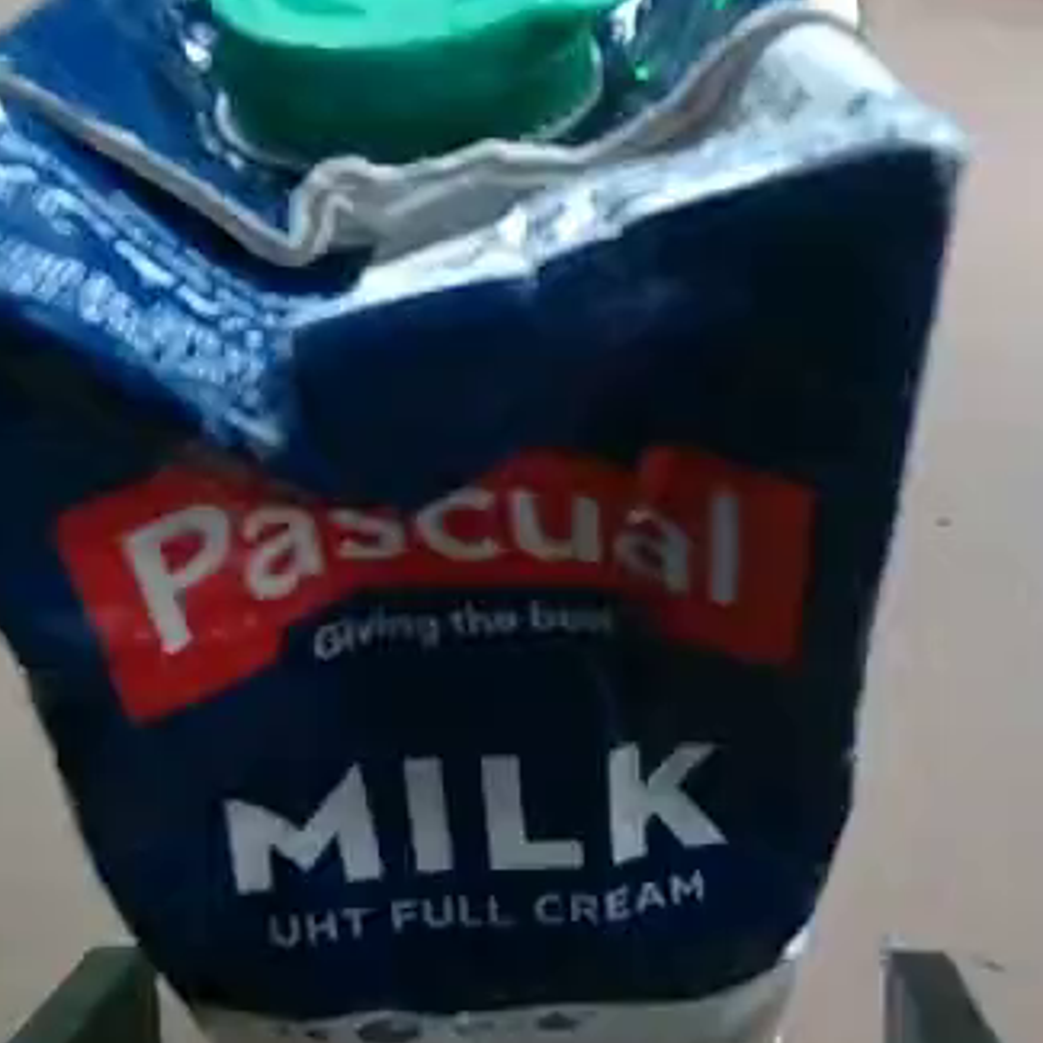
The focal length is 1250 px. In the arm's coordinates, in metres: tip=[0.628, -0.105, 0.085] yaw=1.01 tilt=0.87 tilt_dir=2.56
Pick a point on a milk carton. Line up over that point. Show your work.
Milk carton: at (454, 588)
Going straight down, the gripper lands at: (533, 963)
Error right in the picture ≈ -0.004 m
Error up in the picture ≈ -0.005 m (as if seen from straight overhead; perspective puts the point's pixel above the landing spot)
Picture right, in the arm's axes = (cos(yaw), sin(yaw)) = (cos(1.01), sin(1.01)) = (0.532, 0.847)
Picture up, in the arm's axes = (-sin(yaw), cos(yaw)) = (-0.847, 0.532)
Move = error right × picture right + error up × picture up = -0.004 × (0.532, 0.847) + (-0.005) × (-0.847, 0.532) = (0.002, -0.006) m
New position = tip + move = (0.628, -0.105) + (0.002, -0.006) = (0.630, -0.111) m
Length of the move = √(0.002² + (-0.006)²) = 0.006 m
Lined up to begin with (within 0.02 m)? 0.006 < 0.02, so yes
